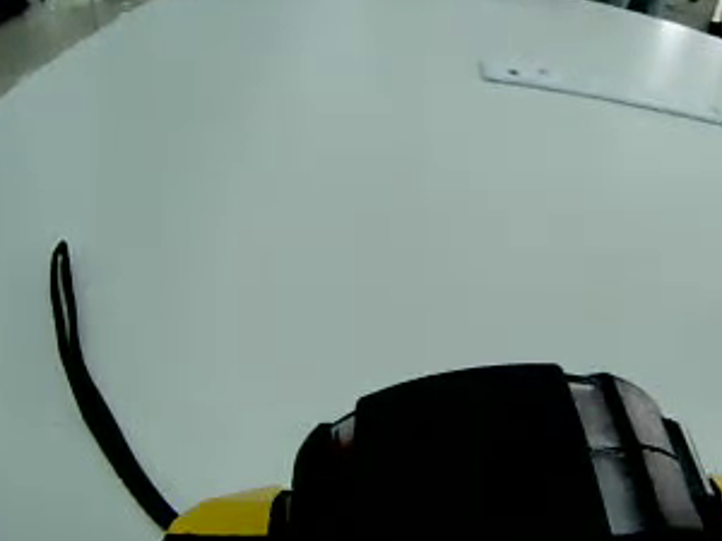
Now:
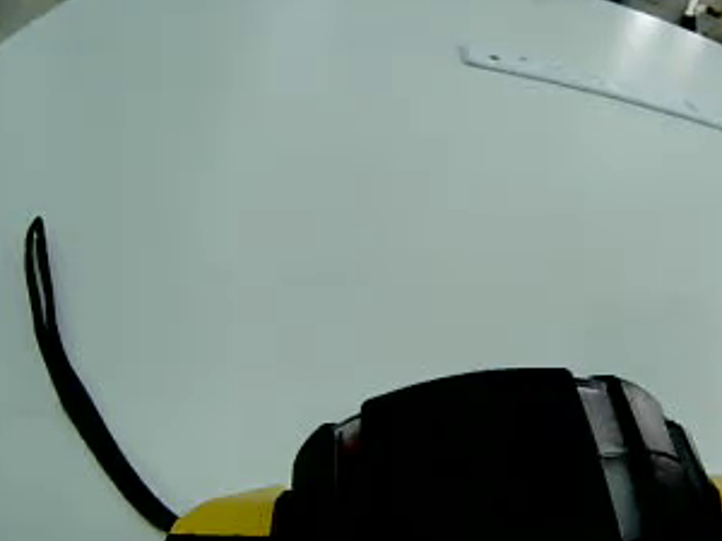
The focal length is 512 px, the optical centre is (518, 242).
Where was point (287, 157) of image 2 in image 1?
[310, 177]
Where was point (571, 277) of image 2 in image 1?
[598, 286]
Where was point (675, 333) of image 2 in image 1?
[706, 339]
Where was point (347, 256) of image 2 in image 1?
[369, 271]
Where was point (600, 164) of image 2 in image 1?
[627, 172]
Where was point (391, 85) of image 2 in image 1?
[414, 103]
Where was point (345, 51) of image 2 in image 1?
[368, 72]
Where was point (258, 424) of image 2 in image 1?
[277, 438]
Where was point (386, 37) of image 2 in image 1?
[409, 56]
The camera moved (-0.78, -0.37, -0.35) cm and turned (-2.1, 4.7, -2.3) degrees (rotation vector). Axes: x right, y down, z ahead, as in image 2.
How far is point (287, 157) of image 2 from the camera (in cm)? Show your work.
Same point in image 1: (310, 177)
Lens distortion: too large to triangulate
Estimated depth ≈ 24.0 cm
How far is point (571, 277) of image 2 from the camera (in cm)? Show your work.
Same point in image 1: (598, 286)
Lens distortion: small
Corrected for the turn = (598, 286) rotated by (2.1, -4.7, 2.3) degrees = (554, 269)
Shift in x = 554 - 571 = -17 px
Pixels from centre = 554 - 518 = 36 px
Depth = (focal length × move right - pixels from centre × move ahead) / shift = (512 × (-0.78) - 36 × (-0.35)) / (-17) = (-399.36 - (-12.6)) / (-17) = -386.76 / (-17) = 22.8 cm
